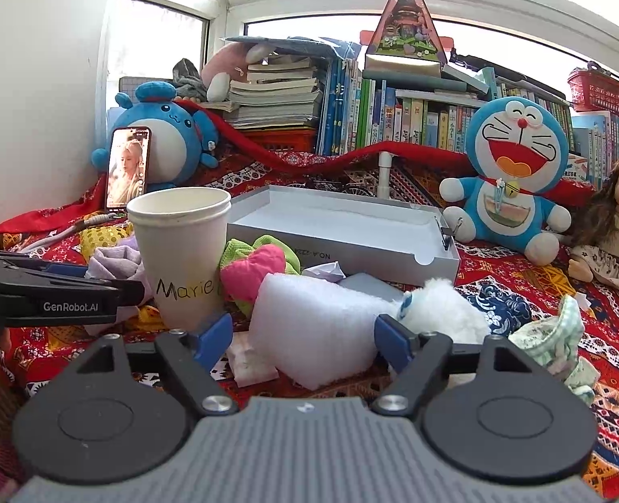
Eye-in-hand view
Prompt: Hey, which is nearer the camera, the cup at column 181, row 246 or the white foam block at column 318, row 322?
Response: The white foam block sits closer.

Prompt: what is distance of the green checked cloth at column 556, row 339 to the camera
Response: Its depth is about 12.7 cm.

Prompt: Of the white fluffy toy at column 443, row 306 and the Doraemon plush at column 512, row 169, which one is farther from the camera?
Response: It's the Doraemon plush.

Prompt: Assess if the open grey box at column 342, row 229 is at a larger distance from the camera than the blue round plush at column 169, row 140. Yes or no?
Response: no

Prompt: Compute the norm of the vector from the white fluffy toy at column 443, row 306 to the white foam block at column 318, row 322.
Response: Roughly 6.7 cm.

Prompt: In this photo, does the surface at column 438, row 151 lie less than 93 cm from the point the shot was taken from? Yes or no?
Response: yes

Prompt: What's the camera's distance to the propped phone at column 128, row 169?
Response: The depth is 45.9 cm.

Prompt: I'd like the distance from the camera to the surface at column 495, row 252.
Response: Roughly 39.0 cm from the viewpoint.

